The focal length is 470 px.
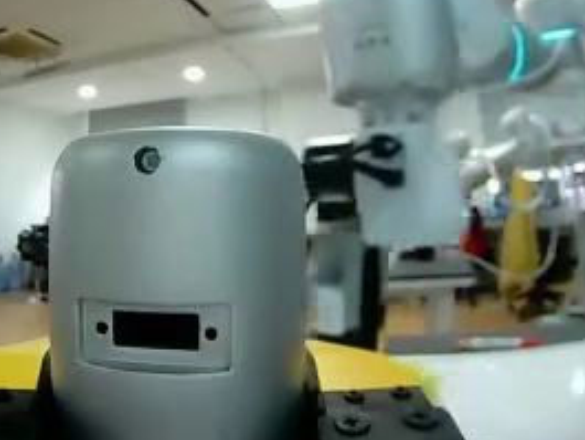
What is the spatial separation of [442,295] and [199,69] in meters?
3.822

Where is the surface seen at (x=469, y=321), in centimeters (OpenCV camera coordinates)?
(142.0, 82.8, 348.8)

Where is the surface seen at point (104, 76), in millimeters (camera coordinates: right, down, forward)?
(-1962, -1505, 4485)

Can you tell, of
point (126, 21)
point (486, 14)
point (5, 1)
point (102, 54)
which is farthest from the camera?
point (102, 54)

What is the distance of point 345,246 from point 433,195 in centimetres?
6.5

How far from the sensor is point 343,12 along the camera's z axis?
278 millimetres

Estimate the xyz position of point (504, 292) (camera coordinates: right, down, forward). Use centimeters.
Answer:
(193.1, 70.3, 390.5)

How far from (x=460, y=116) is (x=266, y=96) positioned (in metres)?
2.166

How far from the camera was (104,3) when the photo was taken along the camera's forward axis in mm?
3079

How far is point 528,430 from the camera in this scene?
1.279 ft

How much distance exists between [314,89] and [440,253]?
328.6 centimetres

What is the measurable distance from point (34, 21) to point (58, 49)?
699mm

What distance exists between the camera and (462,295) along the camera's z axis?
14.110 feet

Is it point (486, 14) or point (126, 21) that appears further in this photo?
point (126, 21)

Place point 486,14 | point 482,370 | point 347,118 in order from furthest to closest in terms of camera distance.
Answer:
point 347,118 > point 482,370 > point 486,14

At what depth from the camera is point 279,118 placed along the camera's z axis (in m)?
5.076

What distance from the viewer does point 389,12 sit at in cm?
26.4

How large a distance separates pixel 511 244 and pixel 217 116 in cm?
349.8

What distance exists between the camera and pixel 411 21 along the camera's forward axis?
0.868ft

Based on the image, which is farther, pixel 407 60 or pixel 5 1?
pixel 5 1

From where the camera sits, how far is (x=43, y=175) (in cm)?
507.0

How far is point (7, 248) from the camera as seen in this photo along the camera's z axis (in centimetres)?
459.0

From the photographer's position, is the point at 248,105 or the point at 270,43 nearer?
the point at 270,43
